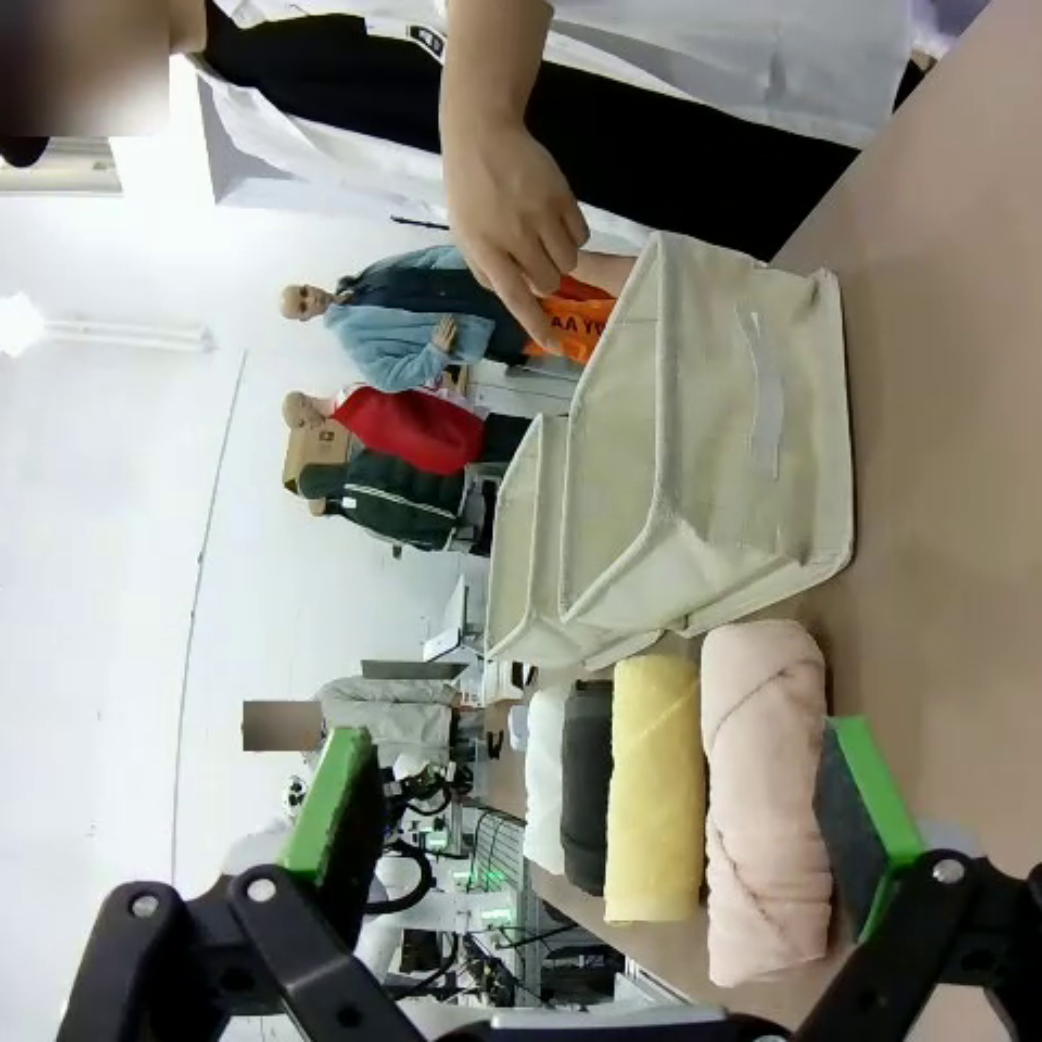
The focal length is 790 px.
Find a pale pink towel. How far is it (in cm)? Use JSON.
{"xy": [765, 667], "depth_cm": 44.4}
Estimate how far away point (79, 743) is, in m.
3.677
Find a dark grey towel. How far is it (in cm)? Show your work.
Pixel: (585, 750)
Opposite edges: (583, 888), (588, 684)
Size in pixels = sqrt((588 - 583)^2 + (888 - 684)^2) = 204 px
Actual size ≈ 20.2 cm
Depth = focal length * actual size / size in pixels = 790 * 20.2 / 204 = 78.2 cm
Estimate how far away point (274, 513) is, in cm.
459.6
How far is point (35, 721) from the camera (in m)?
3.584
